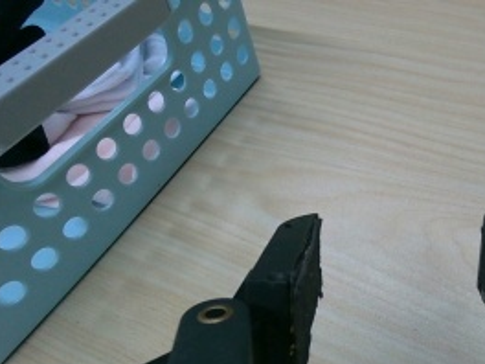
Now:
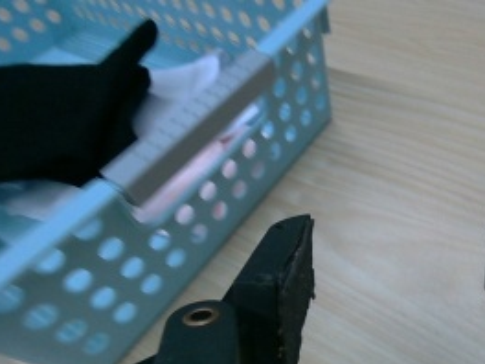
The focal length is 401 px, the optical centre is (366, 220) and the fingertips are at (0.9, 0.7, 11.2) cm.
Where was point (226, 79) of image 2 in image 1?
[104, 7]
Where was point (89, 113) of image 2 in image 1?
out of view
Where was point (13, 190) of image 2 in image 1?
out of view
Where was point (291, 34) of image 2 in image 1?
out of view
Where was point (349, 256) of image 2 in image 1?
[282, 214]
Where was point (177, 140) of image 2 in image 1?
[36, 72]
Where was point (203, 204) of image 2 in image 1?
[102, 165]
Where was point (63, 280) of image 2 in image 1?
out of view
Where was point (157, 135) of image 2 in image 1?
[9, 66]
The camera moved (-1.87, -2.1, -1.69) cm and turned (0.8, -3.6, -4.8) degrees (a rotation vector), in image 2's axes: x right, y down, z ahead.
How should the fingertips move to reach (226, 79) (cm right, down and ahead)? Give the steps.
Match in image 1: (104, 7)
Lens distortion: small
With the camera's turn undone = (104, 7) rotated by (-0.8, 3.6, 4.8) degrees = (158, 2)
Parallax in y = 2 − 79 = -77 px
Pixels from centre = 2 − 220 = -218 px
Depth = (focal length × move down − pixels from centre × move ahead) ÷ parallax = (401 × (-2.1) − (-218) × (-1.69)) ÷ (-77) = (-842.1 − 368.42) ÷ (-77) = -1210.52 ÷ (-77) = 15.7 cm
Right of the camera = (x − centre x) × depth ÷ focal length = (226 − 366) × 15.7 ÷ 401 = -5.5 cm
Down from the camera = (y − centre y) × depth ÷ focal length = (79 − 220) × 15.7 ÷ 401 = -5.5 cm
Offset = (right, down, depth) − fingertips = (-5.5, -5.5, 15.7) − (0.9, 0.7, 11.2) = (-6.4, -6.2, 4.5) cm
Would closing now pinch that exact spot? no
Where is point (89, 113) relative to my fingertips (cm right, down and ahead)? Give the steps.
Match in image 1: out of view, so can't triangulate
Depth by eye ≈ 22.2 cm
Right of the camera ≈ -15.6 cm
Down from the camera ≈ -6.0 cm
Offset = (right, down, depth) − fingertips = (-15.6, -6.0, 22.2) − (0.9, 0.7, 11.2) = (-16.5, -6.7, 11.0) cm
Would closing now pinch that exact spot? no
